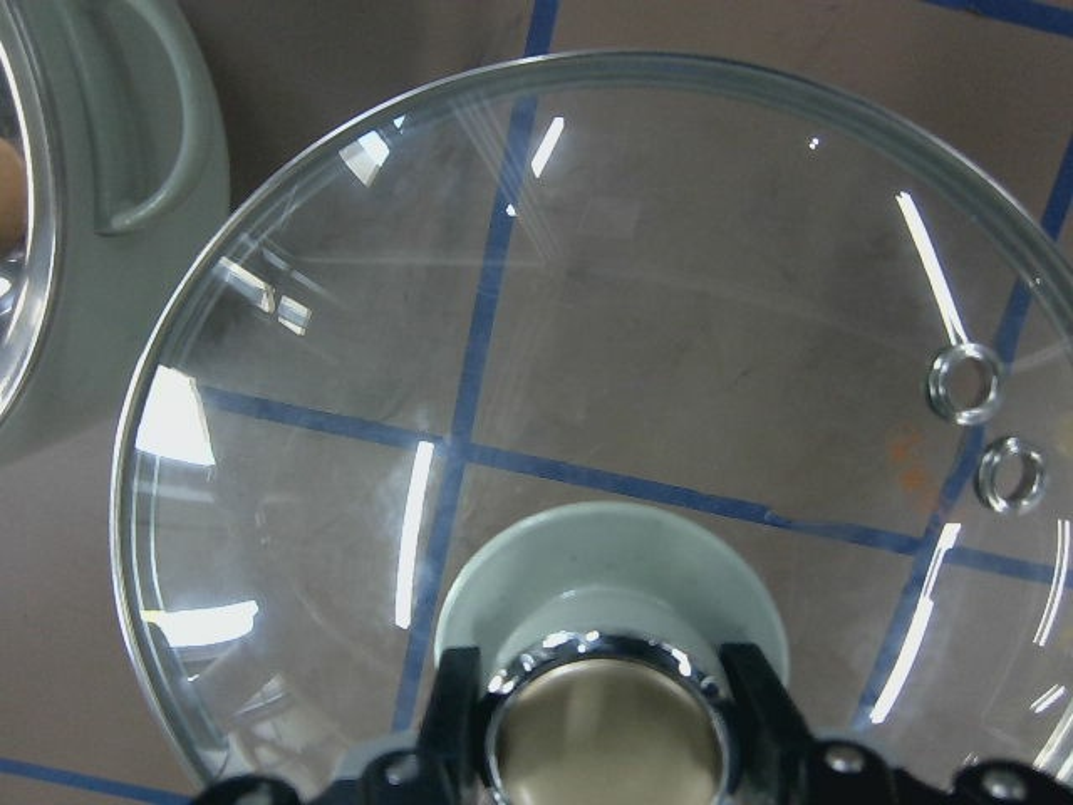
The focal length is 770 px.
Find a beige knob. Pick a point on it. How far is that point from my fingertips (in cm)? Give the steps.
Where the fingertips would meet: at (599, 688), depth ≈ 16.0 cm
Beige knob: at (601, 730), depth ≈ 12.9 cm
Ahead = object depth − fingertip depth = 12.9 − 16.0 = -3.1 cm
Right of the fingertips ≈ -0.2 cm
Down from the fingertips ≈ -0.5 cm
Straight-line distance = √(ahead² + right² + down²) = √((-3.1)² + (-0.2)² + (-0.5)²) = 3.1 cm
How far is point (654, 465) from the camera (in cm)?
35.9
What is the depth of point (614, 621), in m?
0.138
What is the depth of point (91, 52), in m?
0.217
